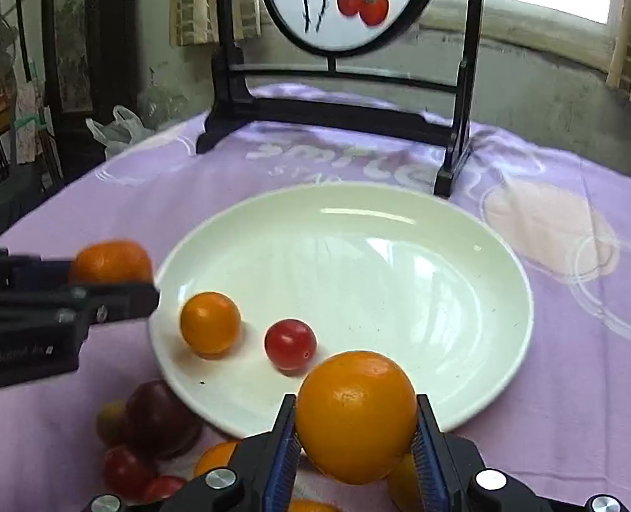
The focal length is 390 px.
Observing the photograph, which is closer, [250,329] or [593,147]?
[250,329]

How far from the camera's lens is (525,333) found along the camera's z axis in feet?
0.649

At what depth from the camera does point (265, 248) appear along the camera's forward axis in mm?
323

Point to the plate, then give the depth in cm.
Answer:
[483, 281], 26.4 cm

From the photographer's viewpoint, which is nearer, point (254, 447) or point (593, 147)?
point (254, 447)

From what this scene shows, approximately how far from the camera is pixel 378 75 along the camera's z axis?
1.413 feet

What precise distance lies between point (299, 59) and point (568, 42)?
0.776 meters

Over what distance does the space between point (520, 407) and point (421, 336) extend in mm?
78

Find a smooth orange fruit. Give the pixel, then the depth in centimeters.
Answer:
[355, 415], 9.5 centimeters

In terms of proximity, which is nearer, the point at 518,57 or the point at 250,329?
the point at 250,329

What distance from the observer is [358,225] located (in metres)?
0.335

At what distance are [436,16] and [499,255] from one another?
900 millimetres

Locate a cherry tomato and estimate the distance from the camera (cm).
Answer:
(290,343), 21.2 cm

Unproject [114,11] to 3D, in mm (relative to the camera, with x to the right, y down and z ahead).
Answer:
(-792, -966, 1155)

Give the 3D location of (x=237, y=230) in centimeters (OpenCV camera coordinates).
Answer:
(-6.6, -2.2, 32.7)

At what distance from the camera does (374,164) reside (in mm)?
446

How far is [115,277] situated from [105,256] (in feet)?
0.039

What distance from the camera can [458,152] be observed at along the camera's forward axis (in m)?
0.416

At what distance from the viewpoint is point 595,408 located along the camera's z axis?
0.185 m

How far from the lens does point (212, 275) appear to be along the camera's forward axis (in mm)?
296

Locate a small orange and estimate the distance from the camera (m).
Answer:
(210, 323), 0.219 m
